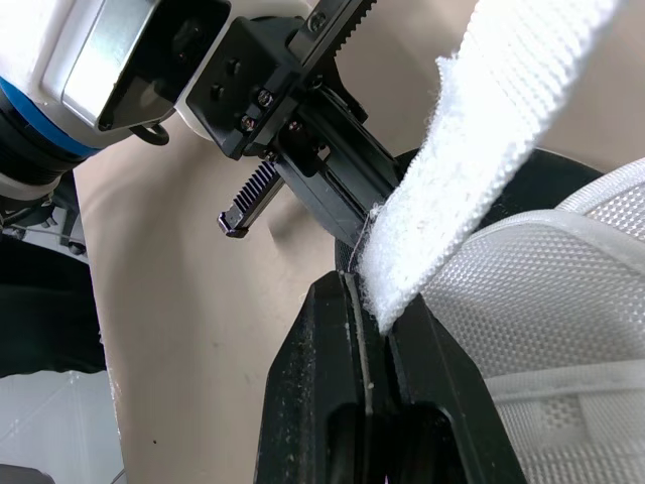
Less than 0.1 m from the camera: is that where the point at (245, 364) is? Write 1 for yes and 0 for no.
0
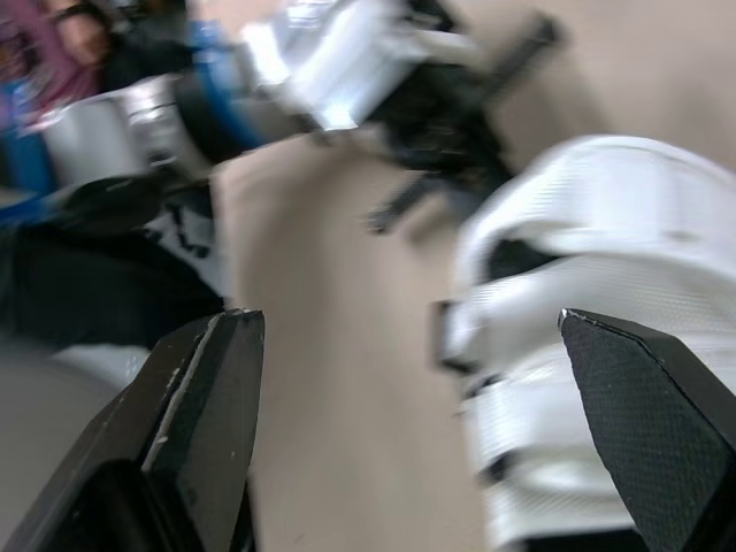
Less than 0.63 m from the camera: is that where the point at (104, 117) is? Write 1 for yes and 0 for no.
1
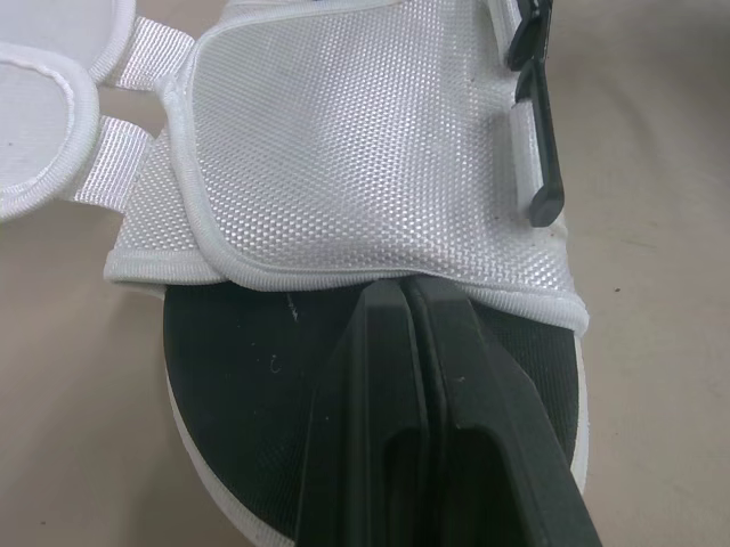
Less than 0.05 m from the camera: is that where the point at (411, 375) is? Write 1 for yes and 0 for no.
0
